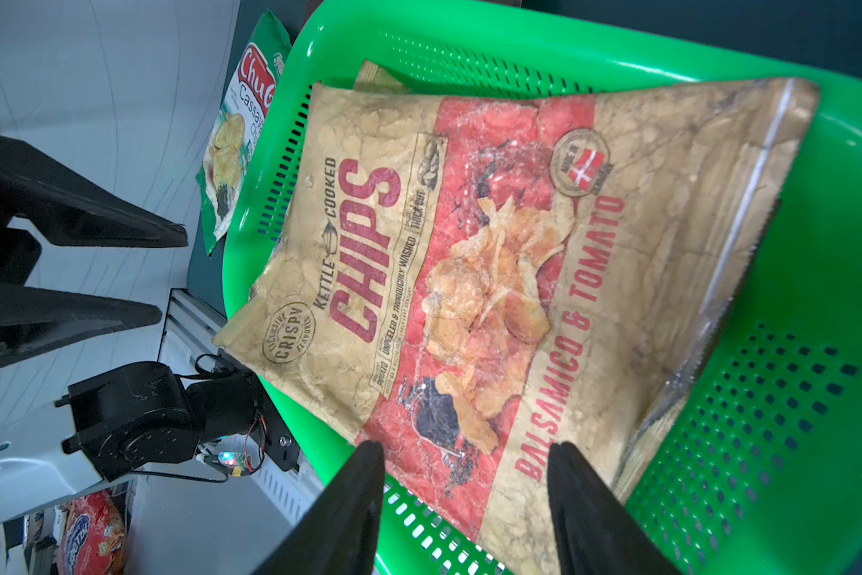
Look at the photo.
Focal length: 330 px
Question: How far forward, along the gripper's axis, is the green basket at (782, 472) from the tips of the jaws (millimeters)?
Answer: 12 mm or so.

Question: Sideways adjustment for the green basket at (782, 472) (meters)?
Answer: 0.11 m to the right, more or less.

